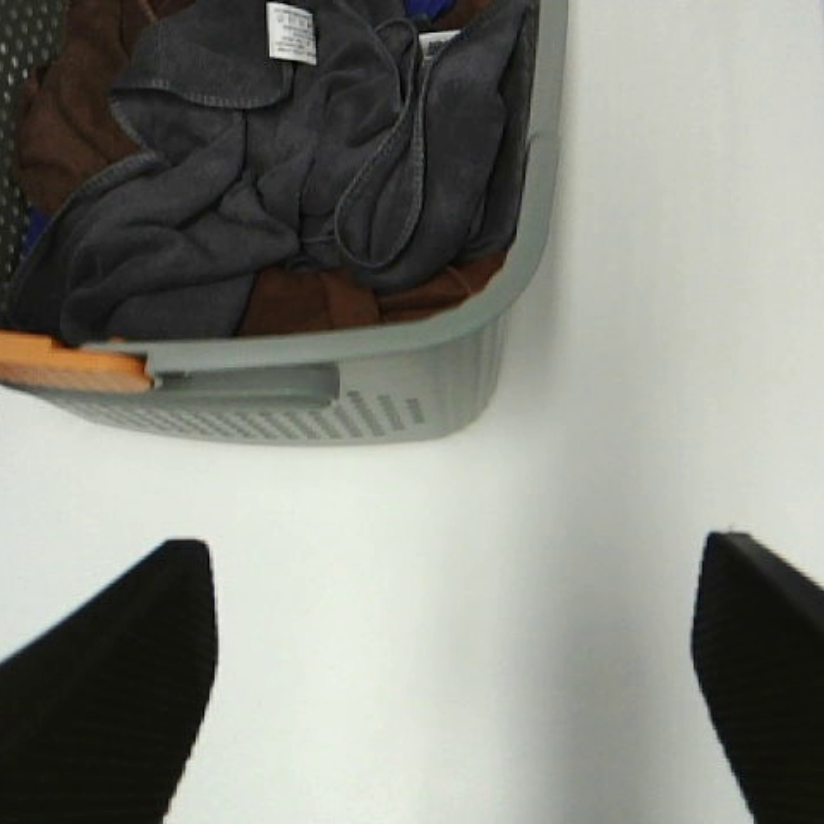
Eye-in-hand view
Which way and how far, horizontally and vertically, to line the fingers up with the brown cloth near [69, 133]? The sideways and vertical offset from the gripper's axis to the brown cloth near [69, 133] is 0.184 meters left and 0.034 meters up.
Need to align with the small white tag near [431, 42]: what's my horizontal and vertical correction? The alignment correction needed for the small white tag near [431, 42] in the end effector's frame is 0.006 meters left and 0.077 meters up.
sideways offset the dark grey cloth near [351, 158] vs gripper Relative to the jaws, the side-to-side position of the dark grey cloth near [351, 158] is 0.047 meters left.
Figure out the distance from the fingertips to the grey basket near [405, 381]. The separation between the fingertips and the grey basket measures 0.180 meters.
What's the distance from my viewpoint to the dark grey cloth near [351, 158]? The dark grey cloth near [351, 158] lies at roughly 0.433 meters from the camera.
How far past the fingertips, in the pointing direction, is the brown cloth near [69, 133]? The forward distance from the fingertips along the tool axis to the brown cloth near [69, 133] is 0.337 meters.
